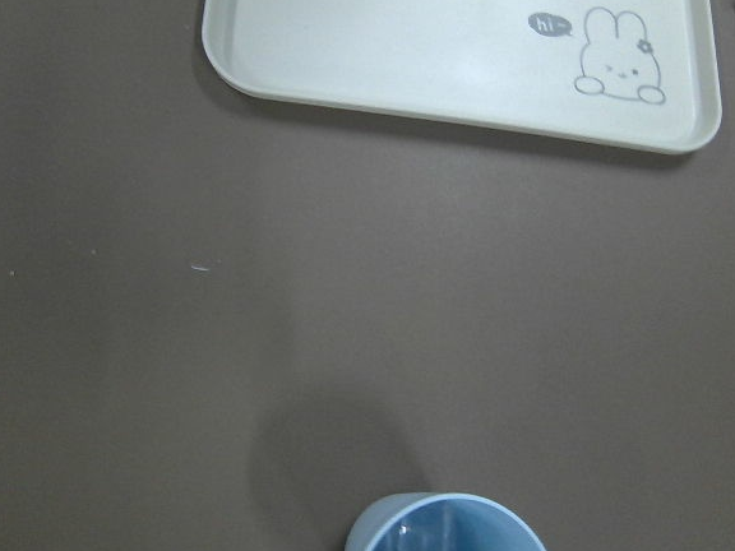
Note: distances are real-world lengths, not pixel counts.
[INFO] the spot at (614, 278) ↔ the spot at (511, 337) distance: 7 centimeters
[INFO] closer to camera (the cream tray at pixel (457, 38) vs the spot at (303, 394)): the spot at (303, 394)
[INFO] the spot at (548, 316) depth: 32 centimeters
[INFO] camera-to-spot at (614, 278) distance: 34 centimeters
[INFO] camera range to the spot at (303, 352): 30 centimeters
